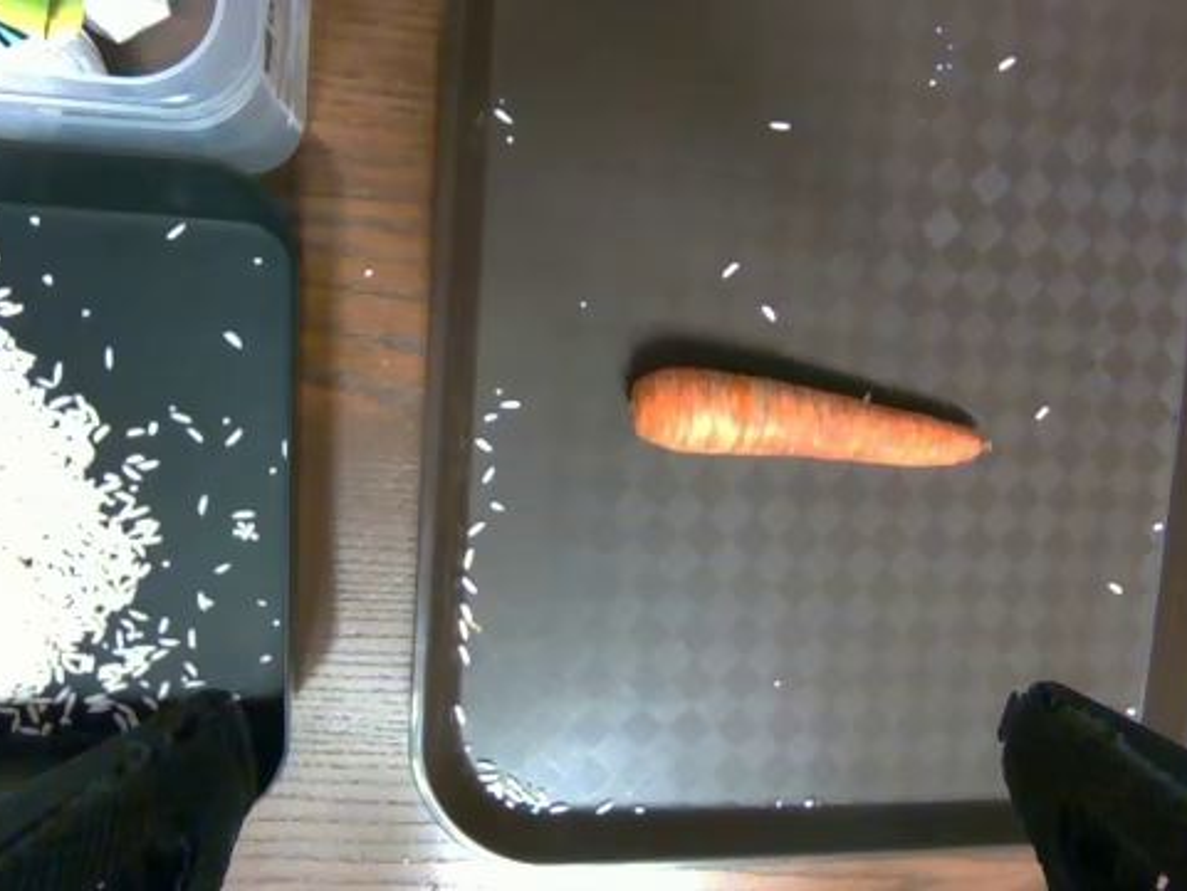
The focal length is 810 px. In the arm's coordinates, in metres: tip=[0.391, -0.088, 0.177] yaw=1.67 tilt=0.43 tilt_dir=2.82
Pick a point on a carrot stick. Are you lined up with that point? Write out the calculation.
Carrot stick: at (706, 412)
Spot straight below the gripper: (520, 511)
Offset right in the image ≈ 0.059 m
Offset up in the image ≈ 0.035 m
Image right, in the arm's axes = (cos(yaw), sin(yaw)) = (cos(1.67), sin(1.67)) = (-0.099, 0.995)
Image up, in the arm's axes = (-sin(yaw), cos(yaw)) = (-0.995, -0.099)
Move = offset right × image right + offset up × image up = 0.059 × (-0.099, 0.995) + 0.035 × (-0.995, -0.099) = (-0.041, 0.055) m
Goal = tip + move = (0.391, -0.088) + (-0.041, 0.055) = (0.350, -0.033) m
Length of the move = √((-0.041)² + 0.055²) = 0.069 m
Lined up (within 0.02 m)? 0.069 ≥ 0.02, so no
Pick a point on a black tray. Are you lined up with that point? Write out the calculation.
Black tray: at (849, 196)
Spot straight below the gripper: (520, 511)
Offset right in the image ≈ 0.113 m
Offset up in the image ≈ 0.110 m
Image right, in the arm's axes = (cos(yaw), sin(yaw)) = (cos(1.67), sin(1.67)) = (-0.099, 0.995)
Image up, in the arm's axes = (-sin(yaw), cos(yaw)) = (-0.995, -0.099)
Move = offset right × image right + offset up × image up = 0.113 × (-0.099, 0.995) + 0.110 × (-0.995, -0.099) = (-0.121, 0.102) m
Goal = tip + move = (0.391, -0.088) + (-0.121, 0.102) = (0.270, 0.014) m
Length of the move = √((-0.121)² + 0.102²) = 0.158 m
Lined up (within 0.02 m)? 0.158 ≥ 0.02, so no
